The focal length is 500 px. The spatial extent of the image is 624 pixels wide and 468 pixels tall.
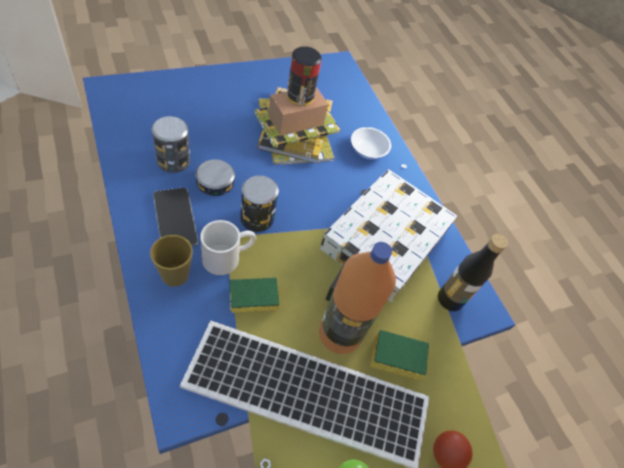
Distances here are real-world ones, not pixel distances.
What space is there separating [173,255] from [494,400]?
1.246 m

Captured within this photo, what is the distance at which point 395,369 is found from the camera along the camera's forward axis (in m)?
0.929

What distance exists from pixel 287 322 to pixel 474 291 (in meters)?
0.374

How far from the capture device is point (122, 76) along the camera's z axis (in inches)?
50.62

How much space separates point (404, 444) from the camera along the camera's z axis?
0.862 meters

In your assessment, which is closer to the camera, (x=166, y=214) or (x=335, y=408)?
(x=335, y=408)

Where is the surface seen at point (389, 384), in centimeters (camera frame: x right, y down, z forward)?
(14.5, 28.1, 92.1)

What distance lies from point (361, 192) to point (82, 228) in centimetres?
112.8

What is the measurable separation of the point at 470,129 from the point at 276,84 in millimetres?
1395

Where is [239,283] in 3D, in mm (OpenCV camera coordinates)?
(-142, 97, 977)

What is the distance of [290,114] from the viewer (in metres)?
1.157

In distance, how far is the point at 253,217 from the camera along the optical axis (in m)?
1.036

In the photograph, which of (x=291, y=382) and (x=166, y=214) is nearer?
(x=291, y=382)

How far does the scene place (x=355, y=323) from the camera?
835mm

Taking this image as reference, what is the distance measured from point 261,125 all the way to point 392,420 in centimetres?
74.3

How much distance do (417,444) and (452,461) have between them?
0.069m

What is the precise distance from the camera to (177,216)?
1.065m

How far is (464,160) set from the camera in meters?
2.306

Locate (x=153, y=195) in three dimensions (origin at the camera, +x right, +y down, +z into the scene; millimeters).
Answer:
(-343, -84, 1087)

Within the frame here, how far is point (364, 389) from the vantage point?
0.908m
